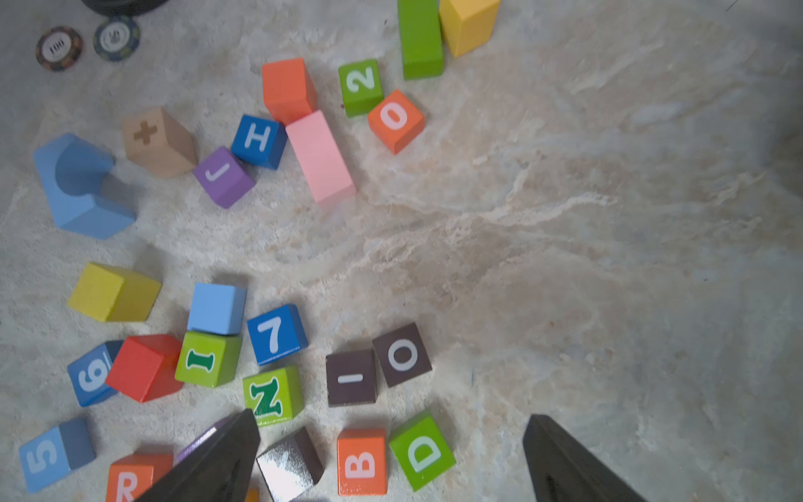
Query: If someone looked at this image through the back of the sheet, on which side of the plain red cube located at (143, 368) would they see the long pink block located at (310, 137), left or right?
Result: left
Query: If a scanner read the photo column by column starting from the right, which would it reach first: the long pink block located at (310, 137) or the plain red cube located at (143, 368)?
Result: the long pink block
